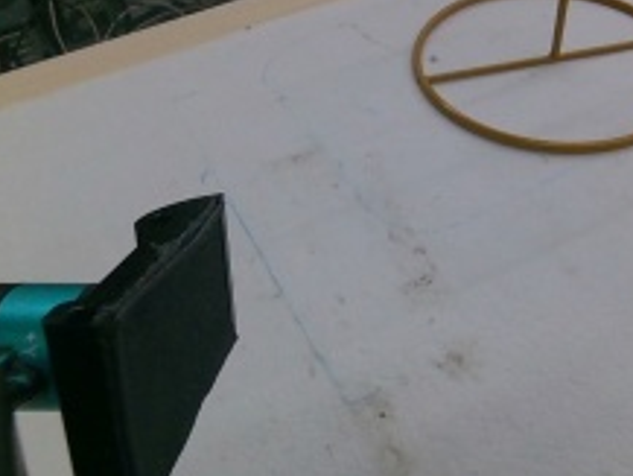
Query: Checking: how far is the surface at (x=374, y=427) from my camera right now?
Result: 23.0 centimetres
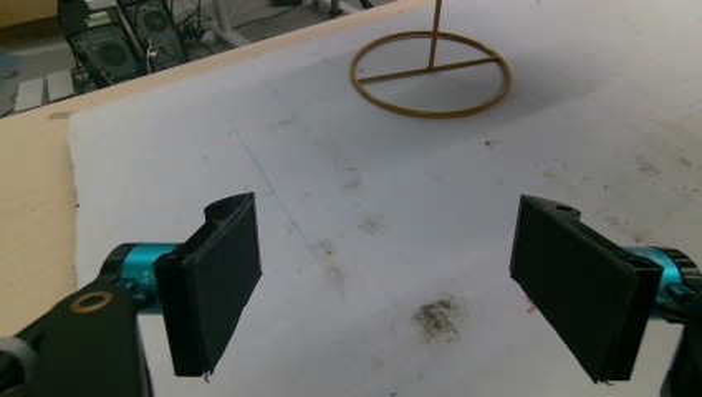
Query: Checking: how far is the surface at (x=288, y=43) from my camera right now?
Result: 42.5 centimetres
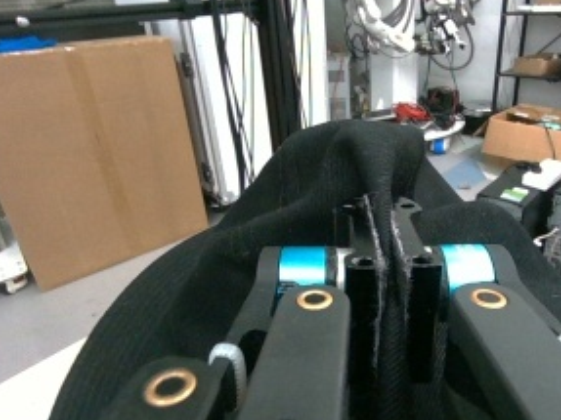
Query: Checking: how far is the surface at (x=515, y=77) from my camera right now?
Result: 269.5 centimetres
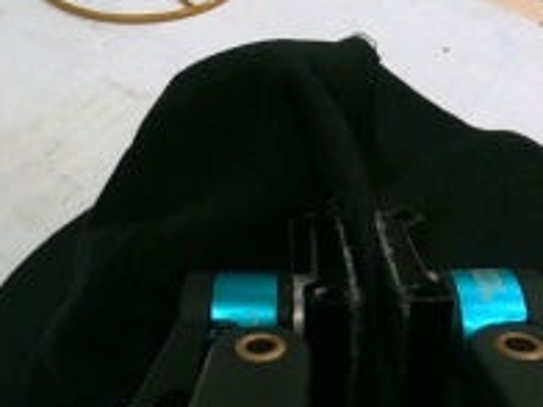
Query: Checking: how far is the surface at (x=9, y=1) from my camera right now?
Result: 41.4 centimetres
